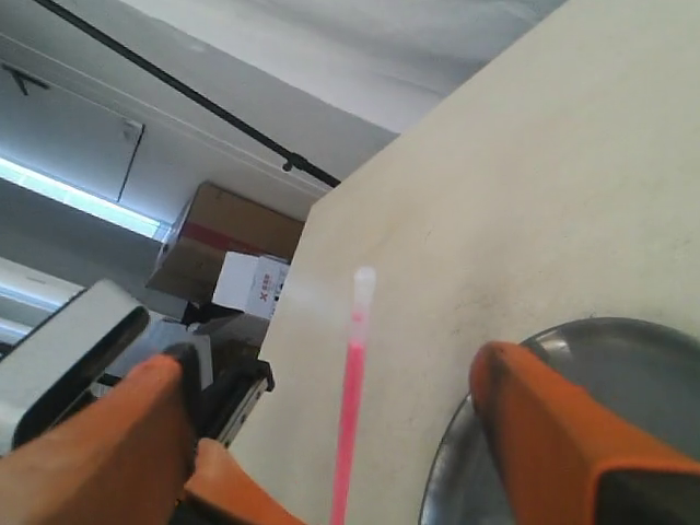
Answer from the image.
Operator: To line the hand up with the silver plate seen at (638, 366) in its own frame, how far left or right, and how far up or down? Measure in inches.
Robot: Move the gripper 6.7in right and 3.9in down.
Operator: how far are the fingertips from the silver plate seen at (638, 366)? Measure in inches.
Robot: About 10.1in from the silver plate seen at (638, 366).
